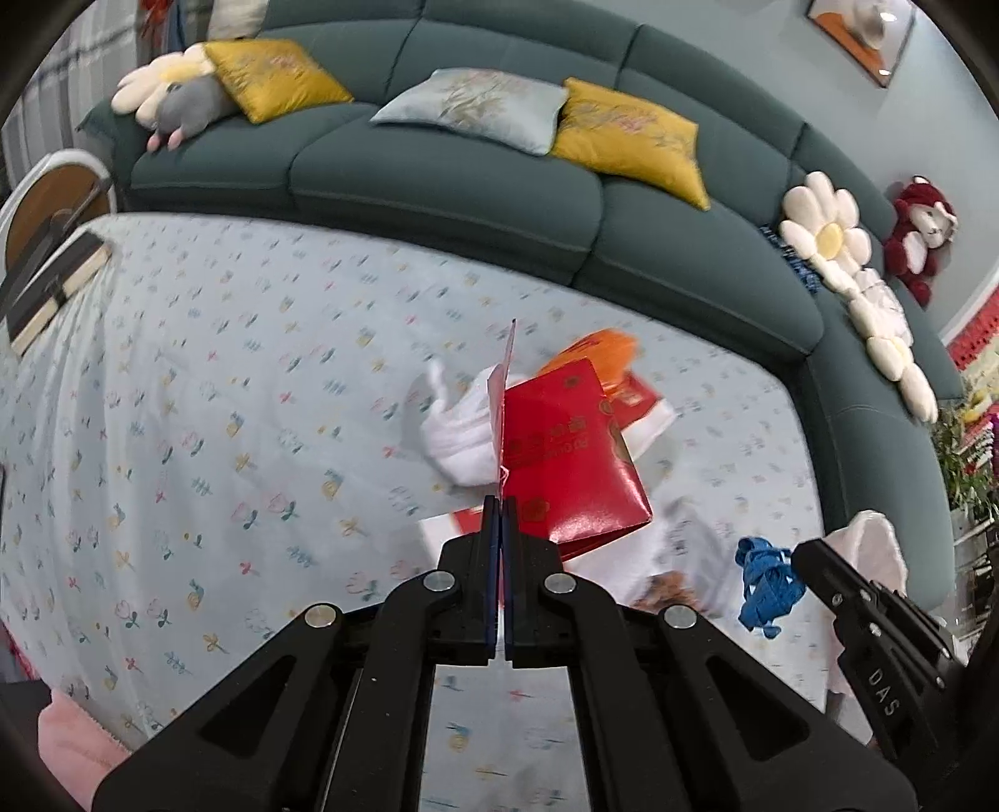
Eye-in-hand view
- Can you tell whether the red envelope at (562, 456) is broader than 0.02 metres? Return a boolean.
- True
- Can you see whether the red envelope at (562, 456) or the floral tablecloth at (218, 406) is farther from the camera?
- Comparing the floral tablecloth at (218, 406) and the red envelope at (562, 456), the more distant object is the floral tablecloth.
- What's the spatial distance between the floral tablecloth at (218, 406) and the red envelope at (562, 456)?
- Between the floral tablecloth at (218, 406) and the red envelope at (562, 456), the distance is 27.5 centimetres.
